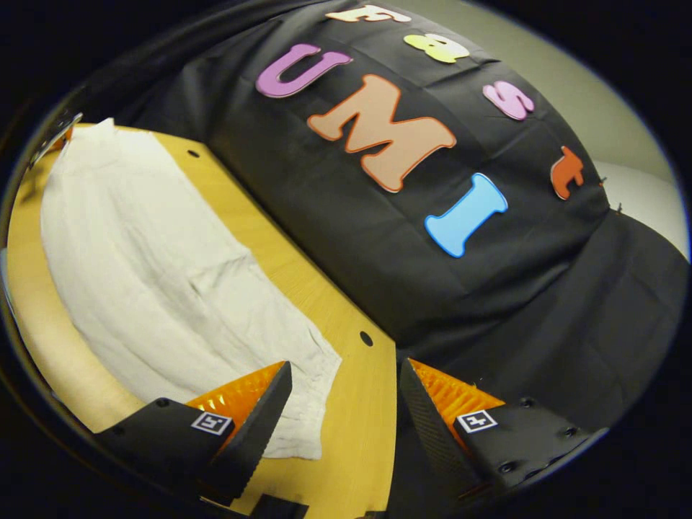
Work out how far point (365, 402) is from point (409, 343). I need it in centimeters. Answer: ~41.8 cm
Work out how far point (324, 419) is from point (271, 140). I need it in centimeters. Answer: ~74.5 cm
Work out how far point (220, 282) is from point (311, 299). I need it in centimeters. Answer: ~26.4 cm
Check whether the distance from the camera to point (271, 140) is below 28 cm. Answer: Nope
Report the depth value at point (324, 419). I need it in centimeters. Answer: 26.9 cm from the camera.
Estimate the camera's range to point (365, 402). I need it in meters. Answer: It's roughly 0.373 m from the lens.
